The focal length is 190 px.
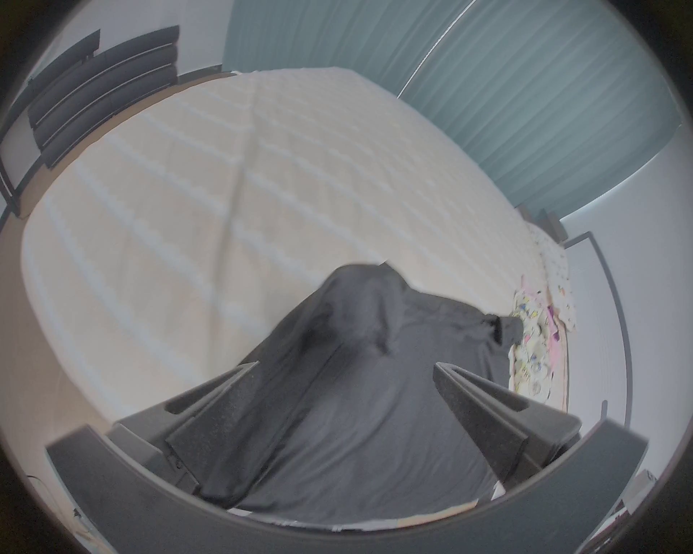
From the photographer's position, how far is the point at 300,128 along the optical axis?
0.299 meters

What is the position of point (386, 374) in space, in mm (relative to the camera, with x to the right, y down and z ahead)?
(48, 113, 199)

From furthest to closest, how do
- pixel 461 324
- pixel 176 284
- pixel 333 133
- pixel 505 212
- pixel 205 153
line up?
pixel 505 212
pixel 333 133
pixel 461 324
pixel 205 153
pixel 176 284

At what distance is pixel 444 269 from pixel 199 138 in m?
0.470

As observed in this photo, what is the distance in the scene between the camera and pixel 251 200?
207 millimetres

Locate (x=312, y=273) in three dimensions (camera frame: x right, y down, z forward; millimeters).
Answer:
(-37, -3, 208)

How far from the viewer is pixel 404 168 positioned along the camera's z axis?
0.393 meters

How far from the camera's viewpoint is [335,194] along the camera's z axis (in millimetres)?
267

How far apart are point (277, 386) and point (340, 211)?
229 mm

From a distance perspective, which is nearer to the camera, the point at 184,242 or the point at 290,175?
the point at 184,242

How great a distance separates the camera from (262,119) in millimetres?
269

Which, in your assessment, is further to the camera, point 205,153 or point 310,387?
point 205,153

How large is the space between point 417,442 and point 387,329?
156 mm

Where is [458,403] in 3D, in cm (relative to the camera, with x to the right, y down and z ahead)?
(5.1, 5.7, 6.6)

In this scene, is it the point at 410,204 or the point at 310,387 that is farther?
the point at 410,204

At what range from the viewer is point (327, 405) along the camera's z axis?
16.2 centimetres

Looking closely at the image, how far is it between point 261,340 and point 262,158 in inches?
9.91

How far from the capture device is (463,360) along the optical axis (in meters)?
0.261

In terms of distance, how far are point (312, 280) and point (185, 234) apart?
15.0 centimetres

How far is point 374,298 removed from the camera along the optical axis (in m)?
0.223

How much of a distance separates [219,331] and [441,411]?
0.961ft

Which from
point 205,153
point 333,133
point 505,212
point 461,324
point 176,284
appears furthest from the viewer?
point 505,212

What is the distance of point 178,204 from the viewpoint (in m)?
0.165
